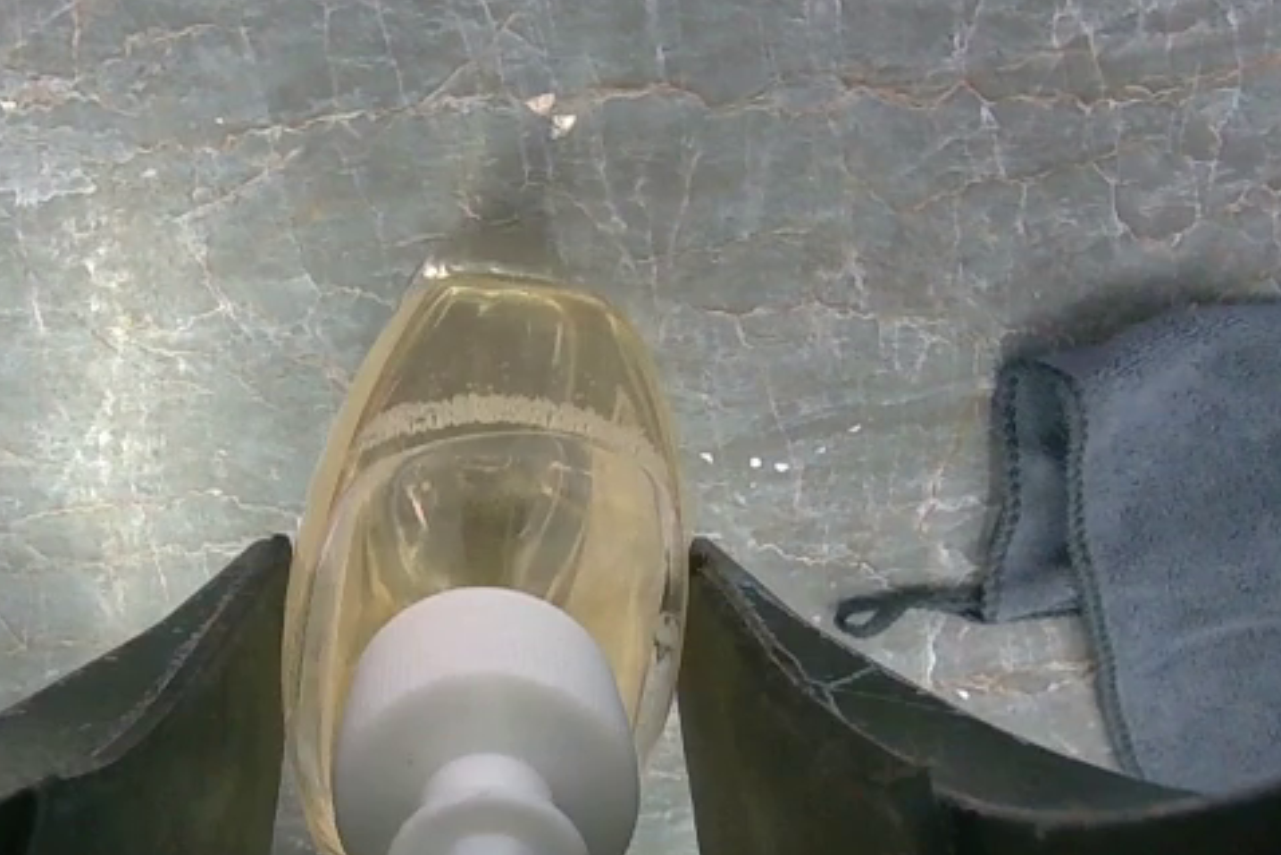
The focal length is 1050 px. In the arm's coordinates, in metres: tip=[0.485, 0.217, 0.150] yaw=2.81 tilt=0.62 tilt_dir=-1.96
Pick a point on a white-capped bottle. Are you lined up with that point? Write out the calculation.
White-capped bottle: pixel (483, 623)
Where the gripper would land if it went straight down: (485, 577)
Error right in the image ≈ -0.001 m
Error up in the image ≈ 0.009 m, ignoring height (the point only appears below the landing spot because of the viewpoint)
Image right, in the arm's axes = (cos(yaw), sin(yaw)) = (cos(2.81), sin(2.81)) = (-0.946, 0.326)
Image up, in the arm's axes = (-sin(yaw), cos(yaw)) = (-0.326, -0.946)
Move = error right · image right + error up · image up = -0.001 · (-0.946, 0.326) + 0.009 · (-0.326, -0.946) = (-0.002, -0.009) m
Target = tip + move = (0.485, 0.217) + (-0.002, -0.009) = (0.483, 0.208) m
Length of the move = √((-0.002)² + (-0.009)²) = 0.009 m
Lined up (within 0.02 m)? 0.009 < 0.02, so yes
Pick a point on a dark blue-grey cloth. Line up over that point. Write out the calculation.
Dark blue-grey cloth: pixel (1180, 454)
Where the gripper would land if it went straight down: (485, 577)
Error right in the image ≈ 0.192 m
Error up in the image ≈ -0.016 m, ignoring height (the point only appears above the landing spot because of the viewpoint)
Image right, in the arm's axes = (cos(yaw), sin(yaw)) = (cos(2.81), sin(2.81)) = (-0.946, 0.326)
Image up, in the arm's axes = (-sin(yaw), cos(yaw)) = (-0.326, -0.946)
Move = error right · image right + error up · image up = 0.192 · (-0.946, 0.326) + (-0.016) · (-0.326, -0.946) = (-0.176, 0.078) m
Target = tip + move = (0.485, 0.217) + (-0.176, 0.078) = (0.309, 0.295) m
Length of the move = √((-0.176)² + 0.078²) = 0.193 m
Lined up already (within 0.02 m)? 0.193 ≥ 0.02, so no
